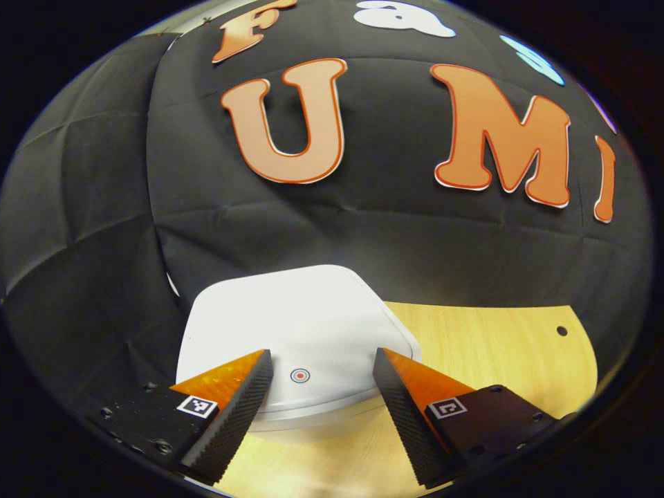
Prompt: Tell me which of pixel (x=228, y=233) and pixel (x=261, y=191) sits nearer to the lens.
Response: Pixel (x=261, y=191).

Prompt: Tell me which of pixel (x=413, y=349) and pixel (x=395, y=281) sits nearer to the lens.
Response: Pixel (x=413, y=349).

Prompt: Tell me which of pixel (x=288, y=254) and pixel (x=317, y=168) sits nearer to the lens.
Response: Pixel (x=317, y=168).

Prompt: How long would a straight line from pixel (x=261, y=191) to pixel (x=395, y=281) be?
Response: 43.1cm.

